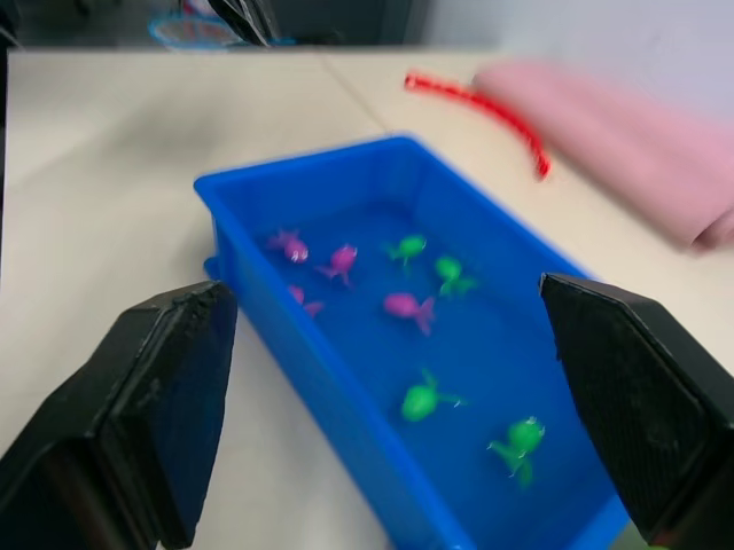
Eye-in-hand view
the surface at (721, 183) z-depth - 467 mm
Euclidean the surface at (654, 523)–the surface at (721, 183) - 538 mm
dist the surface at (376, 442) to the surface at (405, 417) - 83 mm
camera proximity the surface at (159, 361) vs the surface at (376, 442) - the surface at (159, 361)
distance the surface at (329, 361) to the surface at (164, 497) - 135 mm
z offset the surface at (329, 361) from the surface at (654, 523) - 132 mm
